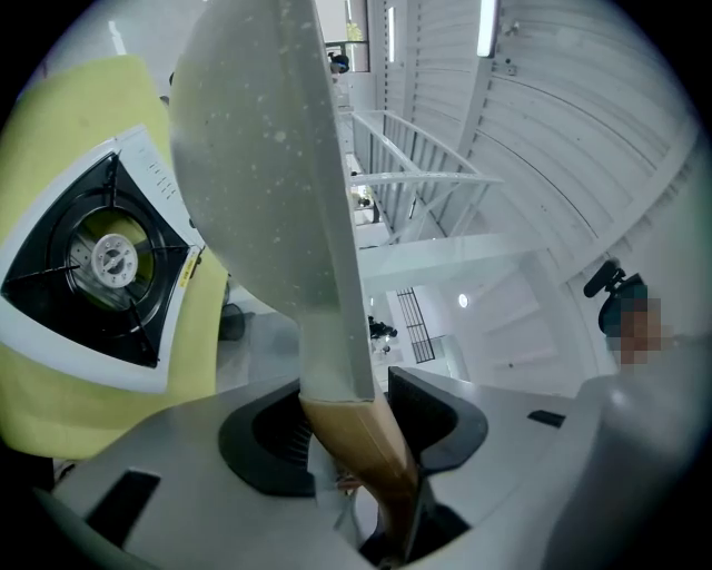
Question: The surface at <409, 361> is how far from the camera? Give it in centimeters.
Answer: 552.5cm

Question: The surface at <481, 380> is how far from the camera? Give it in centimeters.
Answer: 476.4cm

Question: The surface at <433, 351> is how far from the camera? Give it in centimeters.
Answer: 592.7cm

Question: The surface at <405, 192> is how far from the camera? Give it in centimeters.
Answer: 92.6cm

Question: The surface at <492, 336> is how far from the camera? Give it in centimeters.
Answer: 454.1cm

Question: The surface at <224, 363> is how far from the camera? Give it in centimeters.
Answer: 93.4cm

